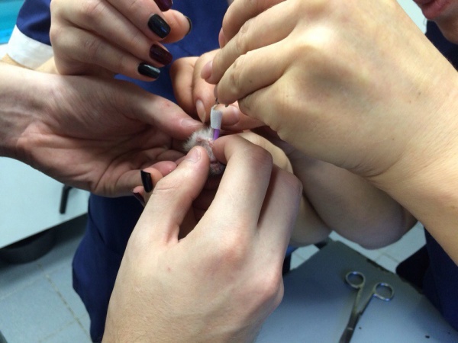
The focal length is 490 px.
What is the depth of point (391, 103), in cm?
24.0
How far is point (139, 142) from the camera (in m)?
0.393
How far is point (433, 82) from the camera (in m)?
0.242
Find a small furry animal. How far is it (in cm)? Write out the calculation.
Pixel: (208, 145)
Endpoints: (195, 131), (220, 173)
Size in the image = √((220 - 195)² + (173 - 131)²) = 49 px
Real size ≈ 3.3 cm
Distance = focal length · real size / size in the image = 490 · 3.3 / 49 = 33.0 cm
